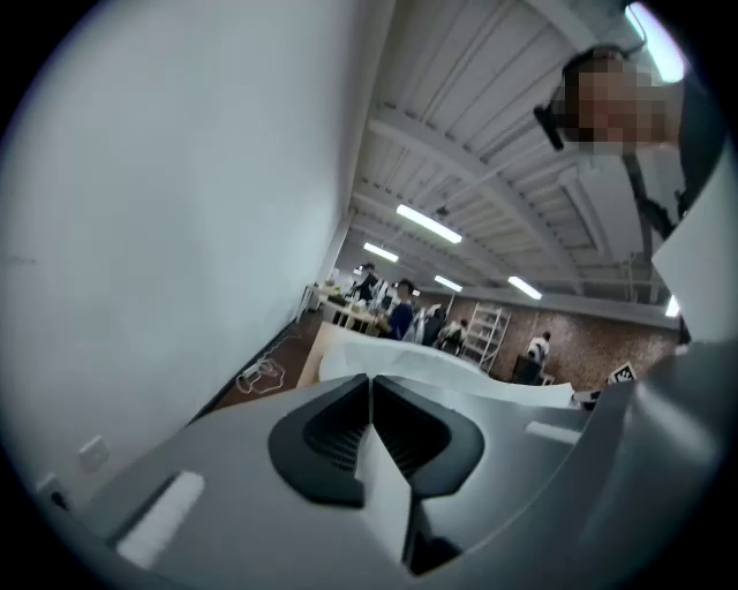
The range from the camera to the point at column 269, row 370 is 154.0 centimetres.
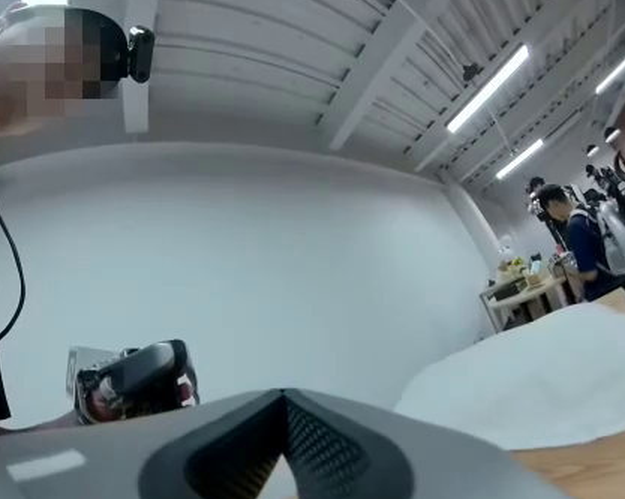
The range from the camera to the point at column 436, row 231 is 294.9 centimetres.
